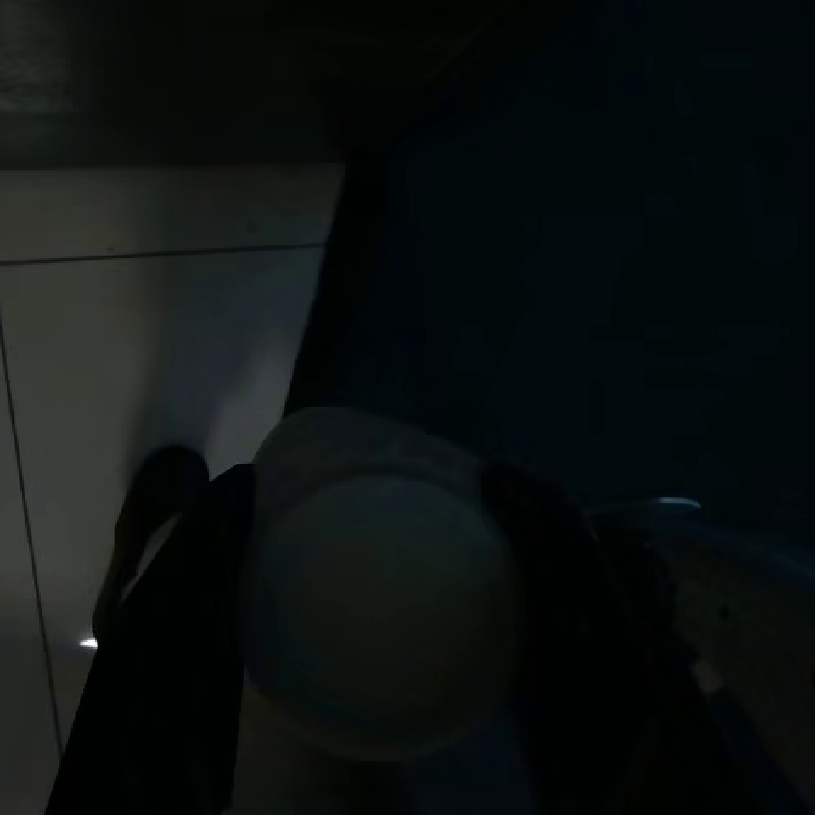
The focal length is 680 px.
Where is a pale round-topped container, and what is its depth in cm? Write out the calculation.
Pixel: (379, 586)
Edges: (242, 569), (523, 607)
Size in the image = sqrt((523 - 242)**2 + (607 - 569)**2) = 284 px
Actual size ~ 3.7 cm
Depth = focal length * actual size / size in the image = 680 * 3.7 / 284 = 8.9 cm
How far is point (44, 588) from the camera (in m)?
0.611
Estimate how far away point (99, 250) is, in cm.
58.8
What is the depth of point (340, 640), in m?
0.087
